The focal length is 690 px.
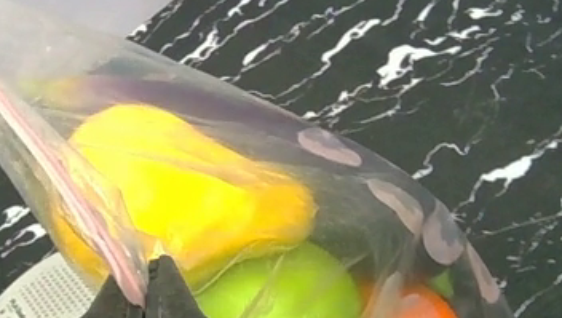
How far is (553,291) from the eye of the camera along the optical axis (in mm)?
386

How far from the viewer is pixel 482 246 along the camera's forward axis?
41.5cm

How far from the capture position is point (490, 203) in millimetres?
428

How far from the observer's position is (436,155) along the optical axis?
0.463 meters

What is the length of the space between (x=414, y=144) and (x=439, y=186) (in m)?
0.038

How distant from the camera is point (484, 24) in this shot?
20.13 inches

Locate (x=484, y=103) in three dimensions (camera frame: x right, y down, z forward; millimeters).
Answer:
(127, -35, 473)

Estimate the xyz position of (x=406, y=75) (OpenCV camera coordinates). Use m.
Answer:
(0.085, -0.058, 0.512)

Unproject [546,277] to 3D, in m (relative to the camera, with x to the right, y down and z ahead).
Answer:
(0.137, 0.063, 0.391)

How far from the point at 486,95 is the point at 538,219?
98mm

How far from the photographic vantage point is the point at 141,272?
0.415ft

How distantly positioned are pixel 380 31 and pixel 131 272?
0.452m

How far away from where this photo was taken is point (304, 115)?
1.734ft

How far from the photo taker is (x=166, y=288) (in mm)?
118

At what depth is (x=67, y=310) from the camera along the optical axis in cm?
42.0
